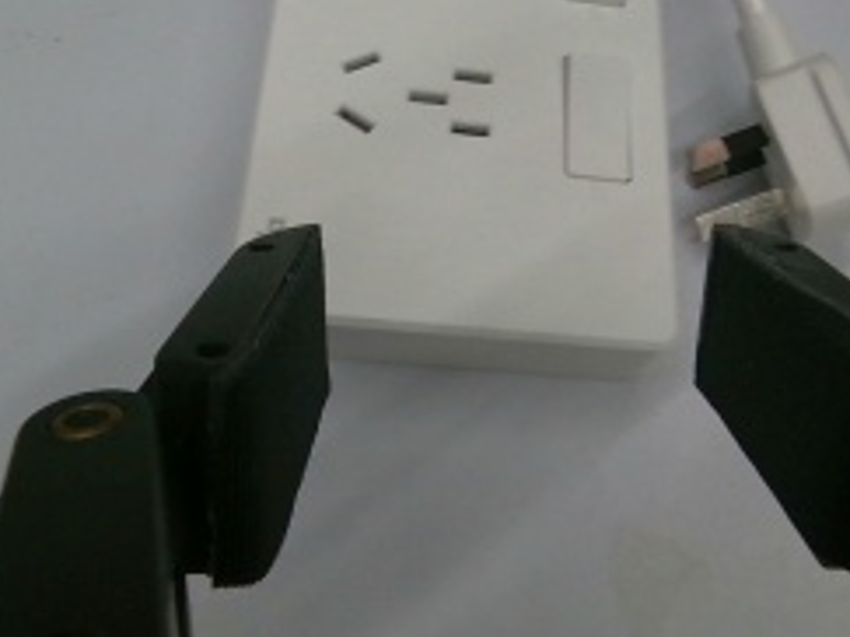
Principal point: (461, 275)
What is the position of the power strip expressed in the camera frame? Axes: x right, y forward, z up. Answer in cm.
Answer: 0.0, 15.3, 3.0
how far is the switch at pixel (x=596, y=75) from the camera along each axis (x right, y forward, z up)? give three numbers in cm.
Answer: 2.8, 15.8, 4.2
